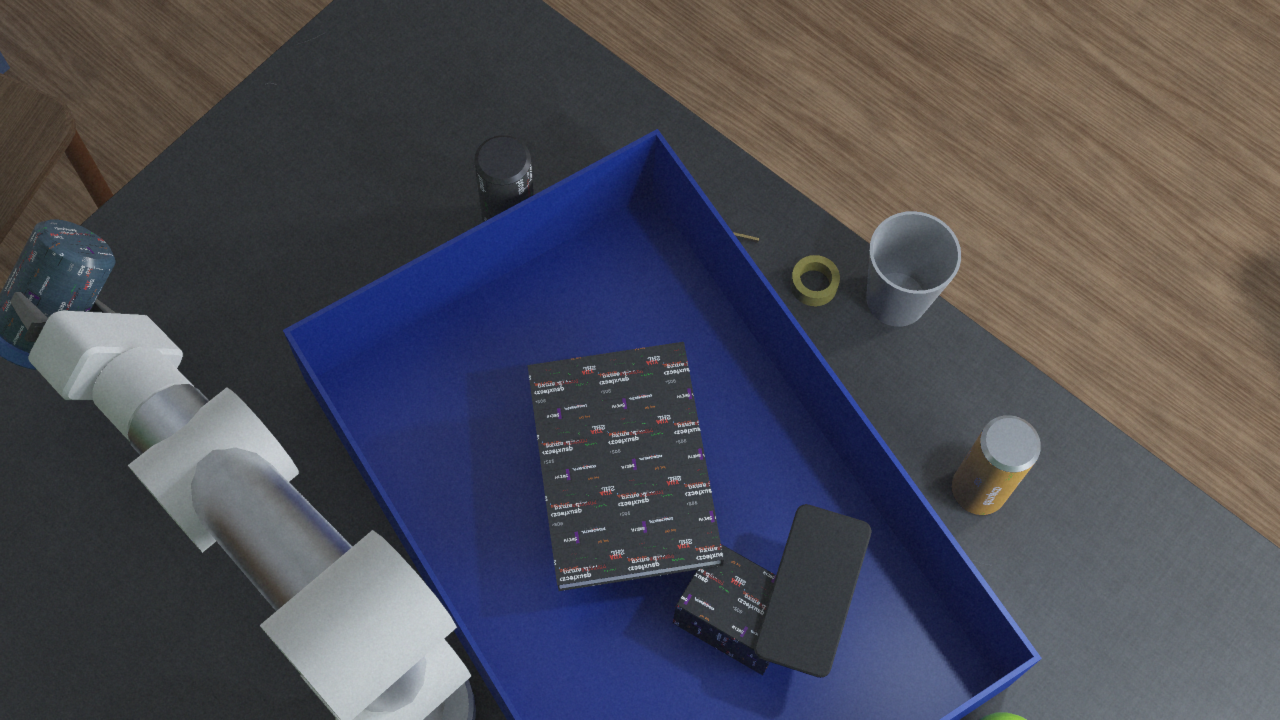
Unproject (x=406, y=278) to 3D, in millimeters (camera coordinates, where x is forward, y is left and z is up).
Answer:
(1507, 216, 75)

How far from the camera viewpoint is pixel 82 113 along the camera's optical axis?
8.705 ft

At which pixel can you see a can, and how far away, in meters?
[996, 464], 1.419 meters

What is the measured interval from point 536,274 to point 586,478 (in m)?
0.256

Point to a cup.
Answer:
(909, 265)

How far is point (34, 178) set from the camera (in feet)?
6.865

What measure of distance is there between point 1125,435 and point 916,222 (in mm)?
290

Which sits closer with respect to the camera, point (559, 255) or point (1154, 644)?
point (1154, 644)

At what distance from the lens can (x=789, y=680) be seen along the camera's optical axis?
1471mm

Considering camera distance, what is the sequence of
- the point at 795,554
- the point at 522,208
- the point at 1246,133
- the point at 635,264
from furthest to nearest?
the point at 1246,133
the point at 635,264
the point at 522,208
the point at 795,554

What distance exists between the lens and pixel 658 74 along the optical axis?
2710 mm

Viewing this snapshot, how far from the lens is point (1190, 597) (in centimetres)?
151.3

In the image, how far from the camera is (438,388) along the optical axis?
5.156ft

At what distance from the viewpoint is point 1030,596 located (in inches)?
59.44

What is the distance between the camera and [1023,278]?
2.581 m

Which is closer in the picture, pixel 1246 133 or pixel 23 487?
pixel 23 487

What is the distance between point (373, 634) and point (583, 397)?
446 millimetres

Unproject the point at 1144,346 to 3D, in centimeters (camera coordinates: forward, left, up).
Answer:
(254.1, -78.7, 2.1)

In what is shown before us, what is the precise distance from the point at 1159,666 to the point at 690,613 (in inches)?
17.29
